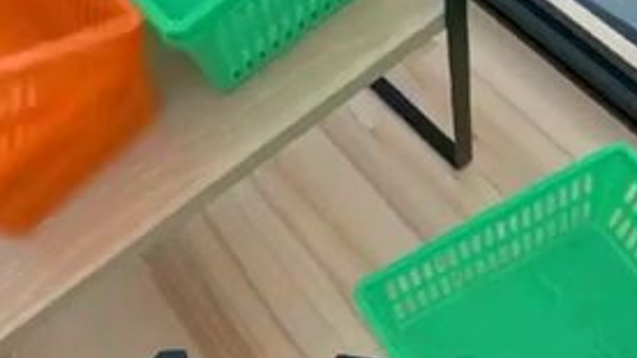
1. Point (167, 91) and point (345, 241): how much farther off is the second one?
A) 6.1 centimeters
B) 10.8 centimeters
B) 10.8 centimeters
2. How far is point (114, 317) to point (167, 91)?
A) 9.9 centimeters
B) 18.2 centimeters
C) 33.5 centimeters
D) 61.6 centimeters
B) 18.2 centimeters
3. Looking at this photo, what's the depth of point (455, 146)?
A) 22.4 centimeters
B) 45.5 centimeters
B) 45.5 centimeters
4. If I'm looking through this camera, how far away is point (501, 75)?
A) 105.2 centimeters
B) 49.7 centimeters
B) 49.7 centimeters
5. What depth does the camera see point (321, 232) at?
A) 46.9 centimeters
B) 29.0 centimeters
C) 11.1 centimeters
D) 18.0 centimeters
A) 46.9 centimeters
